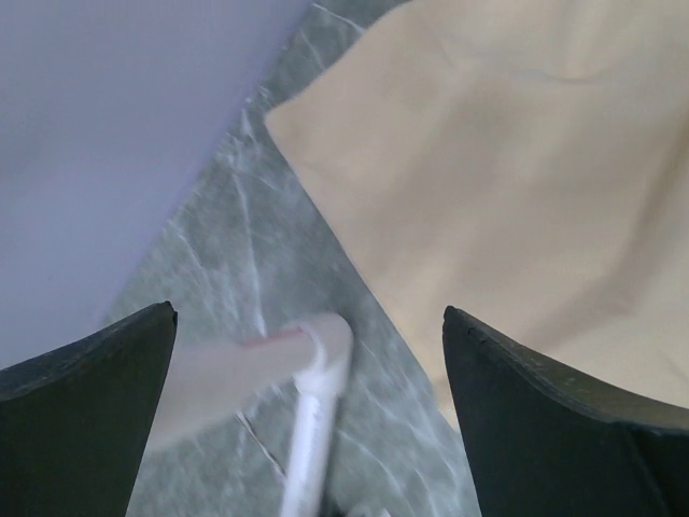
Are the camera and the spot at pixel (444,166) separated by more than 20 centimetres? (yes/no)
yes
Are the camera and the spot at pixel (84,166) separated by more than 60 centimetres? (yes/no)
no
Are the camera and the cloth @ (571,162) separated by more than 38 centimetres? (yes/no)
no
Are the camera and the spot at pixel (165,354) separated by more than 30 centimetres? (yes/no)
no
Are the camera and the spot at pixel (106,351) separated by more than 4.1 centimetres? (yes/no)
yes
